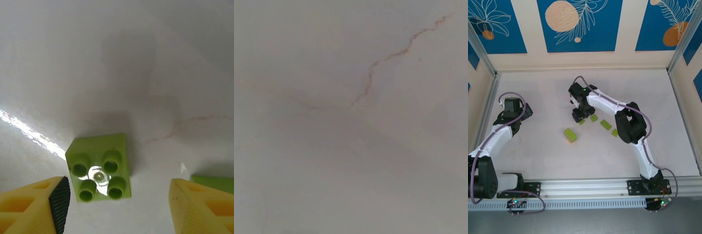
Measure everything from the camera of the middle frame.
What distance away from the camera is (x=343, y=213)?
0.674ft

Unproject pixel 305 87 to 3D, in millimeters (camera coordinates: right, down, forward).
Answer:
(-27, -17, 226)

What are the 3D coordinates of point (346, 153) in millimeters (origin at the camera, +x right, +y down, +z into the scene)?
(-3, 20, 217)

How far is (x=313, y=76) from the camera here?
230 millimetres

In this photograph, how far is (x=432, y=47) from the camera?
0.248 m

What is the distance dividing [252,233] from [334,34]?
12.6 cm

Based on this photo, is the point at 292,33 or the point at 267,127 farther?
the point at 292,33

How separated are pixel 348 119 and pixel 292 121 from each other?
0.033 metres

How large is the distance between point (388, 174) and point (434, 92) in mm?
60

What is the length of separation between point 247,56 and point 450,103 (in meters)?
0.126

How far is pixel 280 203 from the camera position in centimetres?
20.3

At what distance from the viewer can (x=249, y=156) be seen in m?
0.209

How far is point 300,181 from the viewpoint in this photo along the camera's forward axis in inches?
8.18

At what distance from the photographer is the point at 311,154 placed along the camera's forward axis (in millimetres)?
214

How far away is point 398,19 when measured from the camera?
251mm

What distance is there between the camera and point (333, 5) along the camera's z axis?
9.77 inches

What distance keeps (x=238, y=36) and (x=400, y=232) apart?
14.7 cm

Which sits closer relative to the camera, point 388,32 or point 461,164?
point 461,164

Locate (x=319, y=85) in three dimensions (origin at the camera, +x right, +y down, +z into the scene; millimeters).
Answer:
(-19, -18, 228)

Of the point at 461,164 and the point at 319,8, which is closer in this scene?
the point at 461,164

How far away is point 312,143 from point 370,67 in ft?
0.195
